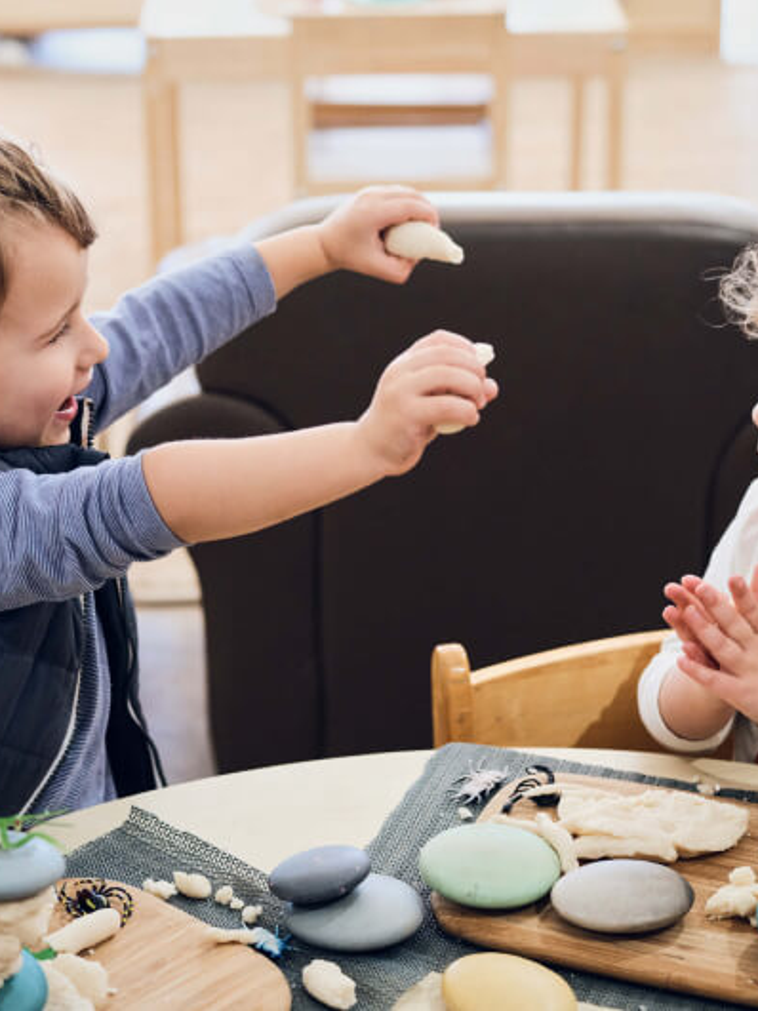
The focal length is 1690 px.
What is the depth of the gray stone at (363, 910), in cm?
109.6
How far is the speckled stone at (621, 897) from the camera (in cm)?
109.5
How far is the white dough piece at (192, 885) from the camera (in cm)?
114.0
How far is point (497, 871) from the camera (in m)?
1.122
